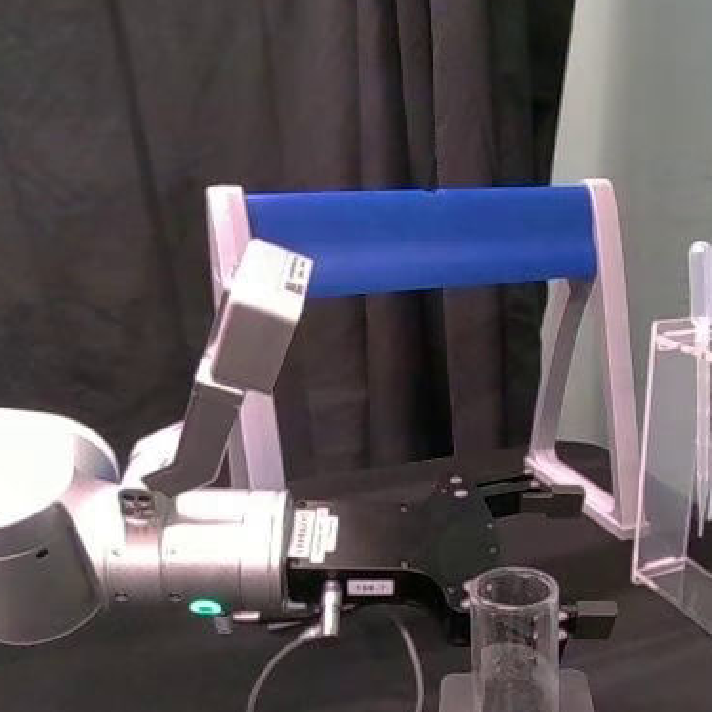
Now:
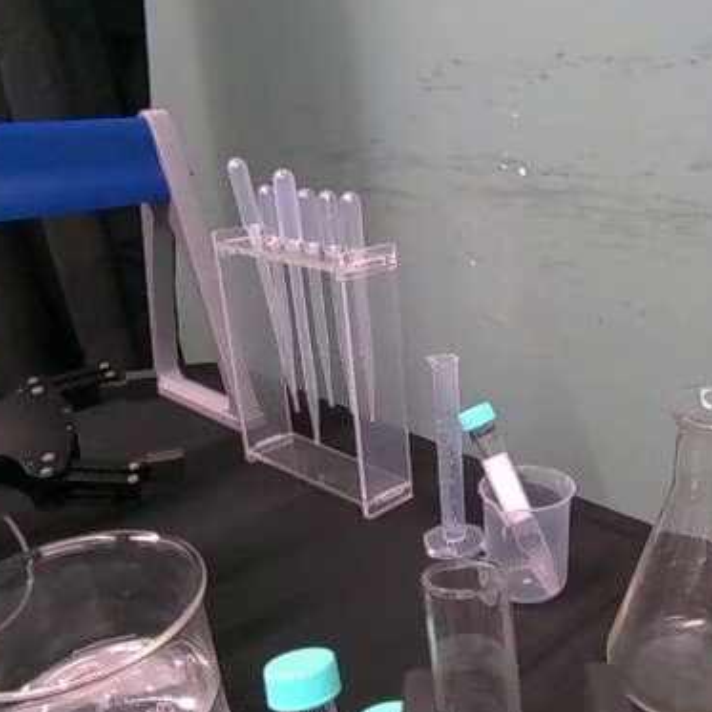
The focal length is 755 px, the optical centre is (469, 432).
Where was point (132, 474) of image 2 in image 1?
[561, 628]
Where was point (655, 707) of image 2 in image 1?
out of view
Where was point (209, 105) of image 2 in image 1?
[604, 171]
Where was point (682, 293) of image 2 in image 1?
out of view
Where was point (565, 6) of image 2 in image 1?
out of view
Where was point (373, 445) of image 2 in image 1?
out of view
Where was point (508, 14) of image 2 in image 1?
out of view
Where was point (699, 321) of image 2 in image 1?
out of view
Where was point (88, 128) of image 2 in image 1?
[532, 197]
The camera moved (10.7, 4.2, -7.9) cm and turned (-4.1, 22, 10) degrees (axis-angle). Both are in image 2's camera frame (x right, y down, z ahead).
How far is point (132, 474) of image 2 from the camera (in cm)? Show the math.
Match in image 1: (561, 628)
Lens distortion: small
With the camera's turn undone = (561, 628) rotated by (4.1, -22, -10) degrees = (297, 581)
Shift in x = 297 - 132 = 165 px
Pixels from centre = 297 - 469 = -172 px
Depth = (focal length * move right - pixels from centre * move ahead) / shift = (755 * 10.7 - (-172) * (-7.9)) / 165 = (8078.5 - 1358.8) / 165 = 6719.7 / 165 = 40.7 cm
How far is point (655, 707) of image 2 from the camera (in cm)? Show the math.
Match in image 1: out of view, so can't triangulate
Estimated depth ≈ 36.3 cm
